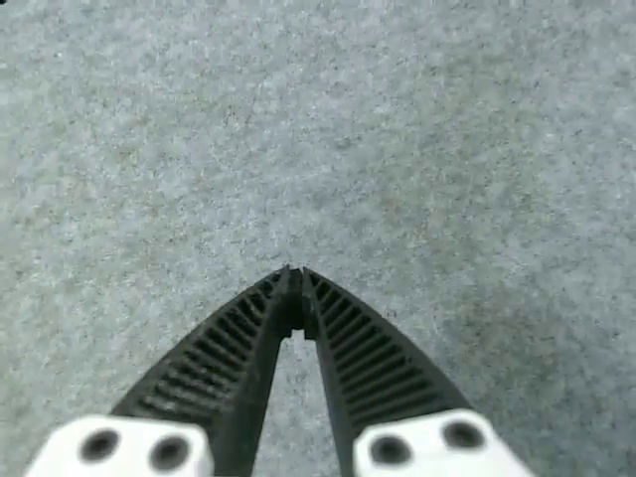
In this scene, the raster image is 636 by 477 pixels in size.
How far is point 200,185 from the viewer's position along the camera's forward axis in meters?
0.22

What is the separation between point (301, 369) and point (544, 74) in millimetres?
180

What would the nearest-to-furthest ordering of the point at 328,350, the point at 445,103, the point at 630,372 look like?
1. the point at 328,350
2. the point at 630,372
3. the point at 445,103

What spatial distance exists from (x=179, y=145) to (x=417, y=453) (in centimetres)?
19.3

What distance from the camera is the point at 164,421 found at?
8.0 centimetres

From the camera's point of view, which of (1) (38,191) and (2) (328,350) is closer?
(2) (328,350)

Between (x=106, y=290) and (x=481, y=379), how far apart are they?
0.550 ft

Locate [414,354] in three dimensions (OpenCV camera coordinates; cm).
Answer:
(2.2, 2.6, 9.6)

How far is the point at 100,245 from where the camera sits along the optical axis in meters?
0.21

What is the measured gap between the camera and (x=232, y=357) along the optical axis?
9.8cm

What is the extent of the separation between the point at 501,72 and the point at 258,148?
12.5 cm

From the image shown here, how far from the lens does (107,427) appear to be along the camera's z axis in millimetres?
77

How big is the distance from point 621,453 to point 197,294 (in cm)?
18.2

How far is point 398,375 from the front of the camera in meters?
0.09

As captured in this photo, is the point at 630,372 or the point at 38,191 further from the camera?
the point at 38,191

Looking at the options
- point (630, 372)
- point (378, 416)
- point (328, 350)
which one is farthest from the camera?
point (630, 372)

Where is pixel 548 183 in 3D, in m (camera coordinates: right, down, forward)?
(0.106, -0.022, 0.204)

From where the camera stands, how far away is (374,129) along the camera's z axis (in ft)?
0.72

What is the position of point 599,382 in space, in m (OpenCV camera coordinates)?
(0.113, 0.060, 0.179)

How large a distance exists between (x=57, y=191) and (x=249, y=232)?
0.10 meters

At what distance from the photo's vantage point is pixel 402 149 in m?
0.21

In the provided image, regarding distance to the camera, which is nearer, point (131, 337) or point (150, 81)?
point (131, 337)

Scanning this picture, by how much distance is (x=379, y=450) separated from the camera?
7.5 cm
